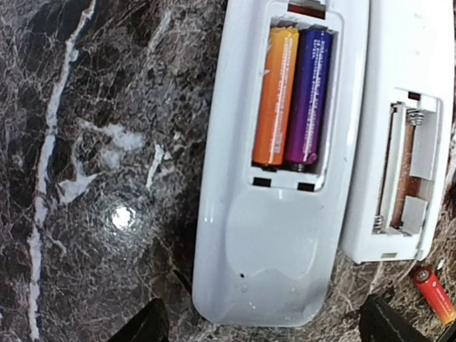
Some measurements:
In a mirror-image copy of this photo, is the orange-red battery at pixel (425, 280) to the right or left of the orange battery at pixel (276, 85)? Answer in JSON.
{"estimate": "left"}
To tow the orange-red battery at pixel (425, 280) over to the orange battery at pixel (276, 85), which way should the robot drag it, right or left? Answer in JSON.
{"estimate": "left"}
